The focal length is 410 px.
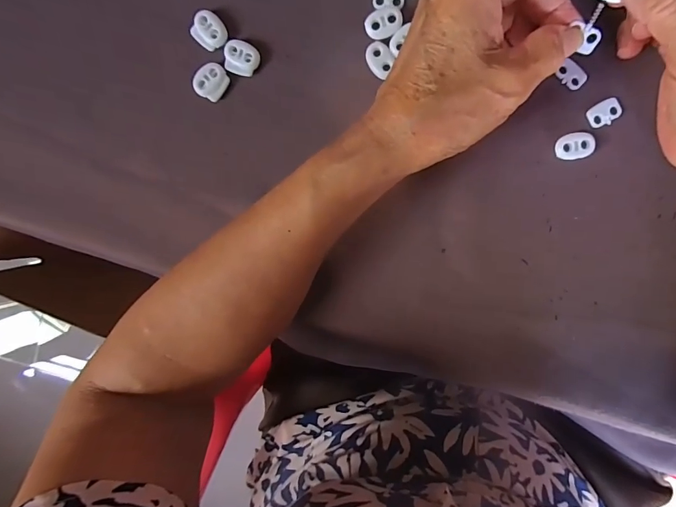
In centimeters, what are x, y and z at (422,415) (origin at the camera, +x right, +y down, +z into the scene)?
(6.9, 13.0, 32.1)

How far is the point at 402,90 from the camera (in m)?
0.186

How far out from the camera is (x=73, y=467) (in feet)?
0.712

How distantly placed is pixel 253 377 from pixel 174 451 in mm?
127

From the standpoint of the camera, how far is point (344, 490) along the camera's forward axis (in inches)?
9.96

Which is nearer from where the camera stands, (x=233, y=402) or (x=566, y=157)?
(x=566, y=157)

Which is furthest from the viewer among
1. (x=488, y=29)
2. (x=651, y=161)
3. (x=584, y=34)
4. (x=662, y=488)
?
(x=662, y=488)

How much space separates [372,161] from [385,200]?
61mm

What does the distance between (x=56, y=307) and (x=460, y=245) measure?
2.344 ft

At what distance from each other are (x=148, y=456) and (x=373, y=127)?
8.54 inches

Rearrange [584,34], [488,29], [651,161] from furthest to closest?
[651,161]
[584,34]
[488,29]

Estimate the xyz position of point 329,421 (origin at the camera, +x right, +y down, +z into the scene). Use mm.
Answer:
(-6, 145, 355)

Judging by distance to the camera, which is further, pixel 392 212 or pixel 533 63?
pixel 392 212

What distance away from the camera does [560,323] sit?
0.819 feet

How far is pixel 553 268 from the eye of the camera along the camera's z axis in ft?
0.809

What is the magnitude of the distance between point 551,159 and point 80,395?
308 millimetres

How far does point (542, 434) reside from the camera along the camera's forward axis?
0.337m

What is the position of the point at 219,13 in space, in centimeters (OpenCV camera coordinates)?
(-7.2, -14.9, 25.9)

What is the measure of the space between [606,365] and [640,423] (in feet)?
0.159

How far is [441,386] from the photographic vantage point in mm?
354

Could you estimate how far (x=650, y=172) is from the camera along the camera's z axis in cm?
22.5

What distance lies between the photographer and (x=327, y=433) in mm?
353

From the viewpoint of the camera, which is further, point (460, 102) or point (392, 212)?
point (392, 212)
